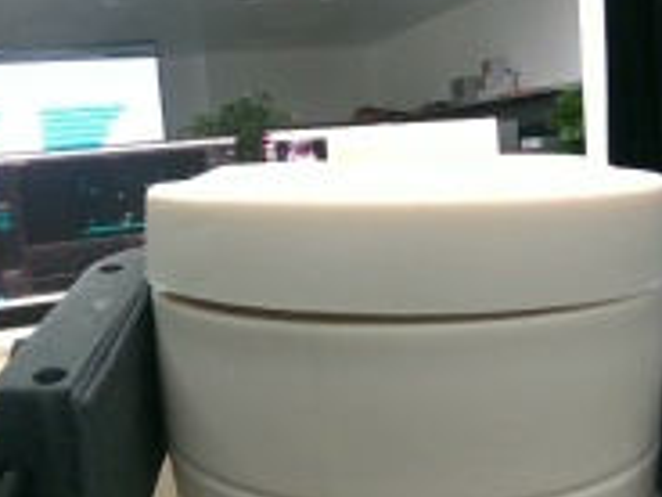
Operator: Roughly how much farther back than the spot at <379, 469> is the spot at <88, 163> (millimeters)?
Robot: Around 1534 mm
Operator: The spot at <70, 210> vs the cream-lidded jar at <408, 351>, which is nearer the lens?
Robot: The cream-lidded jar at <408, 351>
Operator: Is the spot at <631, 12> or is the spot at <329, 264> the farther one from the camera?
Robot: The spot at <631, 12>
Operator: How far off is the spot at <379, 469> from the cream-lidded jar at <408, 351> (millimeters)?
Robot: Around 11 mm
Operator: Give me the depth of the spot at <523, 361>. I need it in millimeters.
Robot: Around 64 mm
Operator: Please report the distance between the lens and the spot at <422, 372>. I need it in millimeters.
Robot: Around 63 mm
